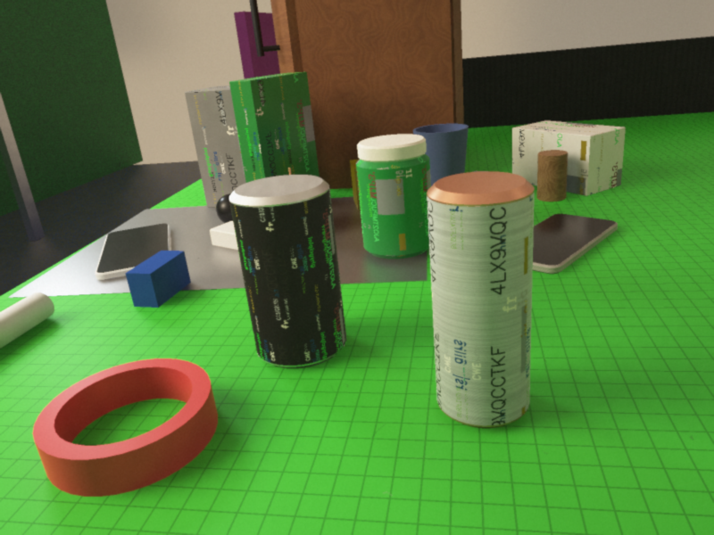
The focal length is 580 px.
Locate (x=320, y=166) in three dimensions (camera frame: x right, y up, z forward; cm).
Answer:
(-5.3, 14.9, 85.1)

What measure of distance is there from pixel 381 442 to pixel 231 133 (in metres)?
0.551

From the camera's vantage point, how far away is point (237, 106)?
2.276 ft

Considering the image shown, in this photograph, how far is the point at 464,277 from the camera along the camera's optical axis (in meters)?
0.285

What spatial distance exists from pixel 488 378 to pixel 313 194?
0.152m

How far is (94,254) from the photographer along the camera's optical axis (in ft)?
2.205

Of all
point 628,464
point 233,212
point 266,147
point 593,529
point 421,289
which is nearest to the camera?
point 593,529

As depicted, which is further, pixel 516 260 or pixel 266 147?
pixel 266 147

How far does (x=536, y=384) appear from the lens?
13.91 inches

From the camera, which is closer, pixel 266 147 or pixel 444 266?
pixel 444 266

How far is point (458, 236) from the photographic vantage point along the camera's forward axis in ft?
0.913

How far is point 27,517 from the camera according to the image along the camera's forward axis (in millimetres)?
289

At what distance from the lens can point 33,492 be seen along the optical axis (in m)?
0.305

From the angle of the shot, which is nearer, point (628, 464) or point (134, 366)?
point (628, 464)

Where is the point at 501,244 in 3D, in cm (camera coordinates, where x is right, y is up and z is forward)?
(6.9, 1.1, 27.5)

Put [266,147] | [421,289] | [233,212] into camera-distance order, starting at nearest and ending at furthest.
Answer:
[233,212] < [421,289] < [266,147]

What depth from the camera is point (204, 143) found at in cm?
78.5

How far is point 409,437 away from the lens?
31.9cm

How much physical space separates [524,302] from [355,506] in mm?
130

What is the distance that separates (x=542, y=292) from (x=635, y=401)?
15.4cm

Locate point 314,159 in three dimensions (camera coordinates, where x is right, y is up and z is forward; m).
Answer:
(-0.056, 0.144, 0.766)

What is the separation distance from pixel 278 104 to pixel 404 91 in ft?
0.608

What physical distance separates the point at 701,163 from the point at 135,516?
82.6cm
